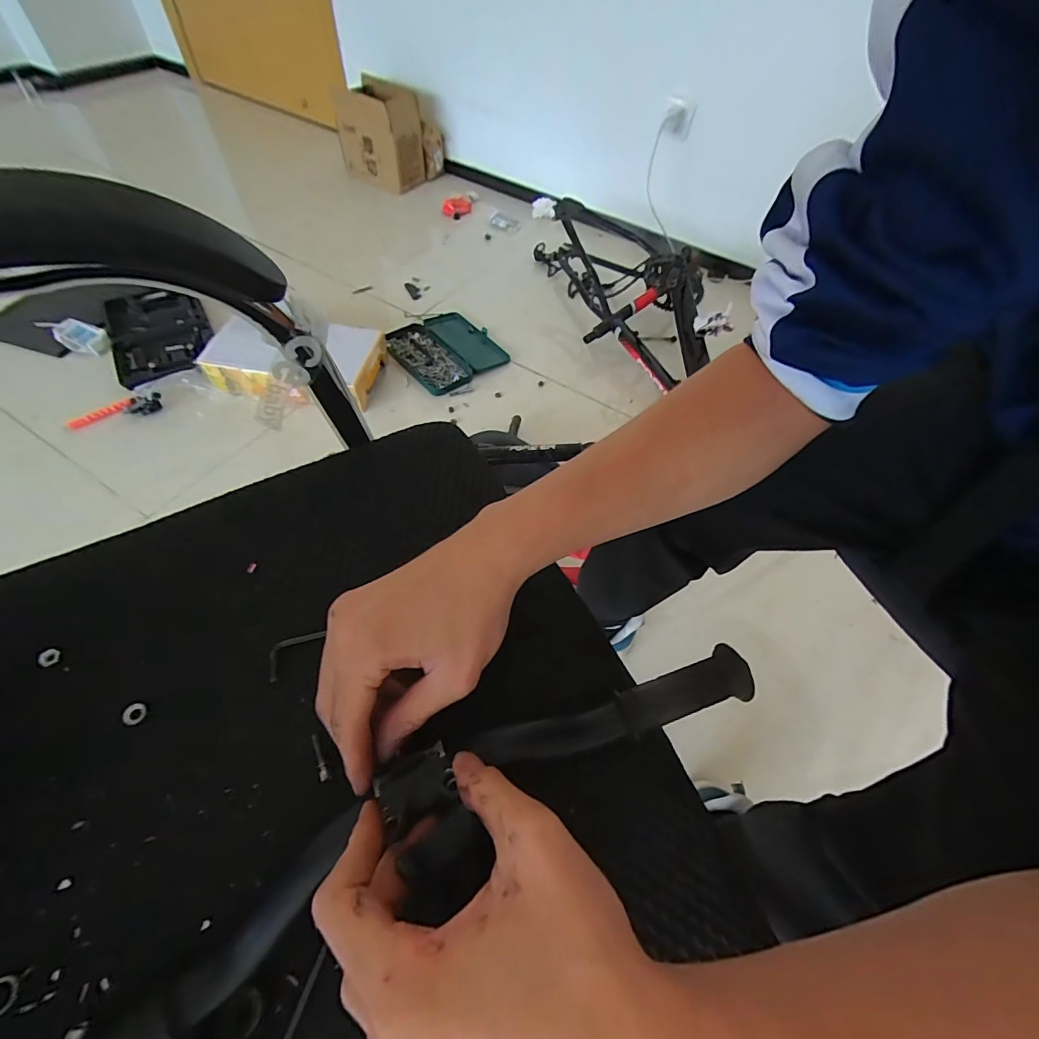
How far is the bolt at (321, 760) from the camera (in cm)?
25.7
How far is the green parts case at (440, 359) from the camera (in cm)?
115.6
